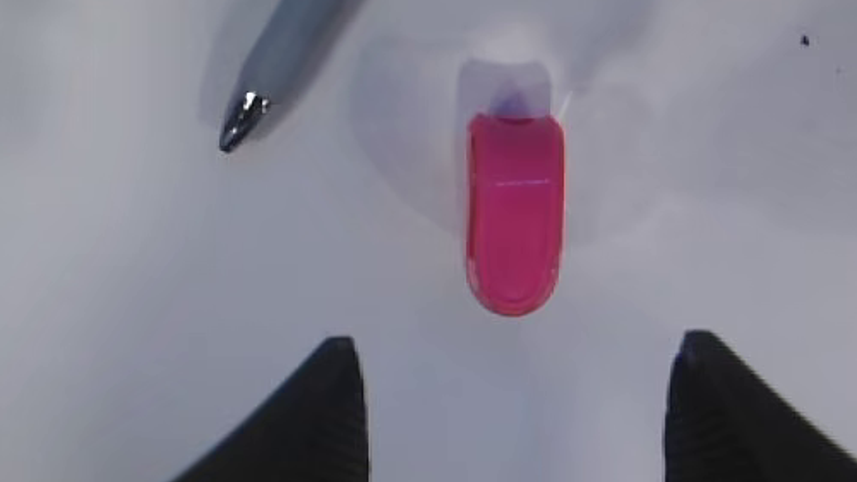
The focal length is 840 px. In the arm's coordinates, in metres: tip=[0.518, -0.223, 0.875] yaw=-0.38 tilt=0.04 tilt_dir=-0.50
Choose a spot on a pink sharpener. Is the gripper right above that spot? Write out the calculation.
Pink sharpener: at (513, 210)
Where the gripper would land: (497, 207)
Error right in the image ≈ 0.003 m
Error up in the image ≈ -0.001 m
Image right, in the arm's axes = (cos(yaw), sin(yaw)) = (cos(-0.38), sin(-0.38)) = (0.929, -0.371)
Image up, in the arm's axes = (-sin(yaw), cos(yaw)) = (0.371, 0.929)
Move = error right * image right + error up * image up = 0.003 * (0.929, -0.371) + (-0.001) * (0.371, 0.929) = (0.002, -0.002) m
Goal = tip + move = (0.518, -0.223) + (0.002, -0.002) = (0.520, -0.225) m
Length of the move = sqrt(0.002^2 + (-0.002)^2) = 0.003 m
Lined up (within 0.02 m)? 0.003 < 0.02, so yes
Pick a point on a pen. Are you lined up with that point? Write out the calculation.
Pen: at (312, 9)
Where the gripper would land: (497, 207)
Error right in the image ≈ -0.037 m
Error up in the image ≈ 0.033 m
Image right, in the arm's axes = (cos(yaw), sin(yaw)) = (cos(-0.38), sin(-0.38)) = (0.929, -0.371)
Image up, in the arm's axes = (-sin(yaw), cos(yaw)) = (0.371, 0.929)
Move = error right * image right + error up * image up = -0.037 * (0.929, -0.371) + 0.033 * (0.371, 0.929) = (-0.022, 0.044) m
Goal = tip + move = (0.518, -0.223) + (-0.022, 0.044) = (0.496, -0.179) m
Length of the move = sqrt((-0.022)^2 + 0.044^2) = 0.049 m
Lined up (within 0.02 m)? 0.049 >= 0.02, so no
